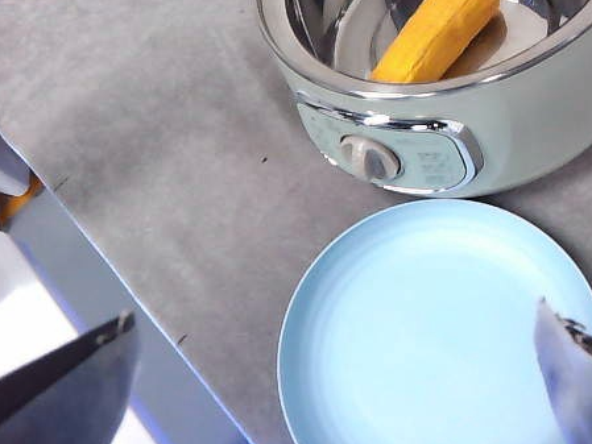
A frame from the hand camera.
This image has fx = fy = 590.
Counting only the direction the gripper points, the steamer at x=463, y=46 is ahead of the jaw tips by 30.2 cm.
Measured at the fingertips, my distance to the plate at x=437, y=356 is 25.6 cm.
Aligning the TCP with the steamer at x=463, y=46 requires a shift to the right.
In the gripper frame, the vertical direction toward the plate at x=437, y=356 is down.
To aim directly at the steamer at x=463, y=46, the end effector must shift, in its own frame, up.
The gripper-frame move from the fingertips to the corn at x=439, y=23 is 6.4 cm to the right, 4.9 cm up and 28.6 cm forward.
